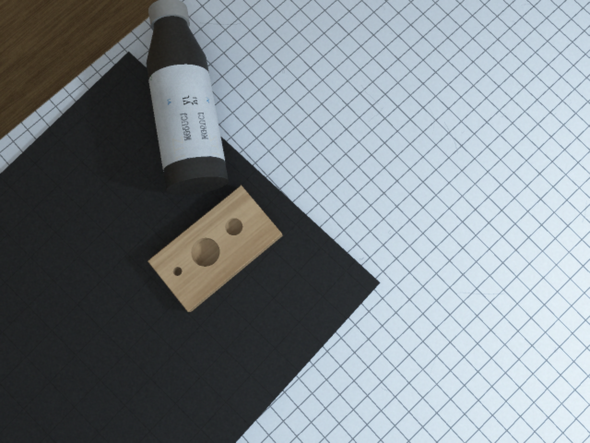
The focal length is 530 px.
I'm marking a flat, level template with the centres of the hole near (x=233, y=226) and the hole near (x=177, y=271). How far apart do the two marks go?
53 mm

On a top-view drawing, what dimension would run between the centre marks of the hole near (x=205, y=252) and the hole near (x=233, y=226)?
28 mm

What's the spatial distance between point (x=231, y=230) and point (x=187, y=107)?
96 mm

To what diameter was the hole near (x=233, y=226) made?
13 mm

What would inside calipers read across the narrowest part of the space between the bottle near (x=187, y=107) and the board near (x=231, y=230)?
8 mm

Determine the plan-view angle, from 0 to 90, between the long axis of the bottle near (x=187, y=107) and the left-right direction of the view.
79 deg

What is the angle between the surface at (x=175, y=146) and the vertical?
70 deg

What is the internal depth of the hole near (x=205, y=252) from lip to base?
11 mm

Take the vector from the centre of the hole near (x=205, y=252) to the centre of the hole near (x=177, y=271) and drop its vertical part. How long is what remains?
25 mm

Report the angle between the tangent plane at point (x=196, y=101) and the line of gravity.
57 deg

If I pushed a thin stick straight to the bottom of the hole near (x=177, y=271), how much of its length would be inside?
9 mm

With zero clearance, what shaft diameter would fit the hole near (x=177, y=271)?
7 mm

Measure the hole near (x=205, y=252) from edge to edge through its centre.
21 mm

